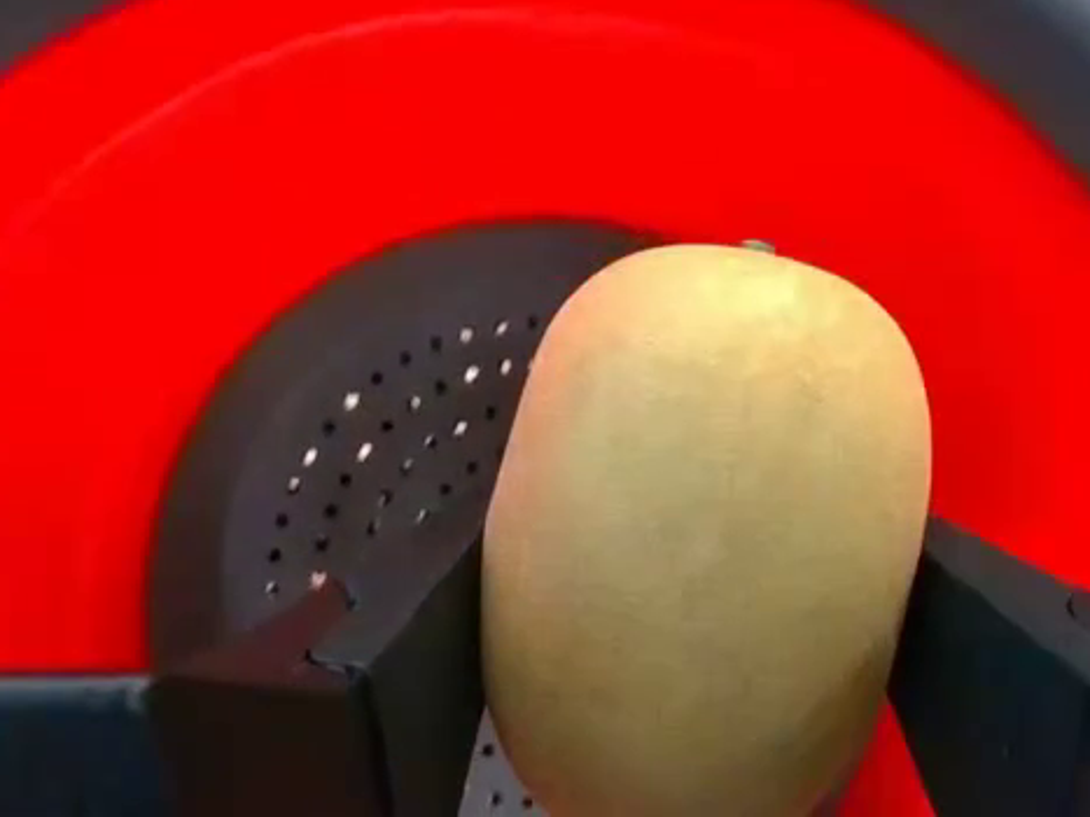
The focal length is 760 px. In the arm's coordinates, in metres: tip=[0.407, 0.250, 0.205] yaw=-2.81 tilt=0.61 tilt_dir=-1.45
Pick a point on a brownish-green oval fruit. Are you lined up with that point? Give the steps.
Brownish-green oval fruit: pixel (713, 514)
Where the gripper would land if lowered vertically: (681, 534)
Error right in the image ≈ -0.006 m (measured parallel to the ground, though from here the point appears right of the landing spot)
Error up in the image ≈ -0.001 m
Image right, in the arm's axes = (cos(yaw), sin(yaw)) = (cos(-2.81), sin(-2.81)) = (-0.946, -0.326)
Image up, in the arm's axes = (-sin(yaw), cos(yaw)) = (0.326, -0.946)
Move = error right · image right + error up · image up = -0.006 · (-0.946, -0.326) + (-0.001) · (0.326, -0.946) = (0.005, 0.003) m
Target = tip + move = (0.407, 0.250) + (0.005, 0.003) = (0.412, 0.253) m
Distance to move = √(0.005² + 0.003²) = 0.006 m
Lined up (within 0.02 m)? 0.006 < 0.02, so yes
